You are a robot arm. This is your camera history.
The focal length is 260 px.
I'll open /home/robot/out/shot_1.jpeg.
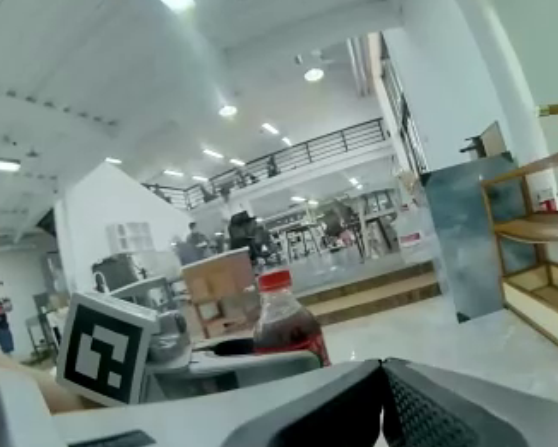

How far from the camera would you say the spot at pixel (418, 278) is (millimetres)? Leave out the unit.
1788

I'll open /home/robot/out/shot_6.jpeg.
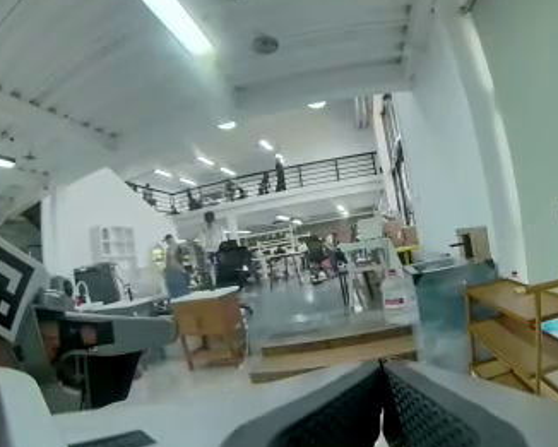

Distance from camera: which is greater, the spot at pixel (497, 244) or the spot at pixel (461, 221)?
spot at pixel (461, 221)

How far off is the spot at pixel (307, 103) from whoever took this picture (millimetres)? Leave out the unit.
2777

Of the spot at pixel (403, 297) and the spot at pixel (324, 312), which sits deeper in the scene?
spot at pixel (324, 312)

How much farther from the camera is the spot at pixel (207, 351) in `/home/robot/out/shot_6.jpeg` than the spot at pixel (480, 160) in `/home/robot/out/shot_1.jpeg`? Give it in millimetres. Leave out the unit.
1909

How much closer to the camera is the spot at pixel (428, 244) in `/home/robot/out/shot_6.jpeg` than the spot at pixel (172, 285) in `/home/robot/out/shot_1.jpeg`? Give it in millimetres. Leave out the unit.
1191

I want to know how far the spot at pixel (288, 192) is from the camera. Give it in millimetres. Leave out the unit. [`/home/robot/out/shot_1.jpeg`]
5556

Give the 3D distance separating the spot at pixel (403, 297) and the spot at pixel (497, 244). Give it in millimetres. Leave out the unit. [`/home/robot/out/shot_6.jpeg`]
1177

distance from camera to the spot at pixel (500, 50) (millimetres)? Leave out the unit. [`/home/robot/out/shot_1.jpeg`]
895

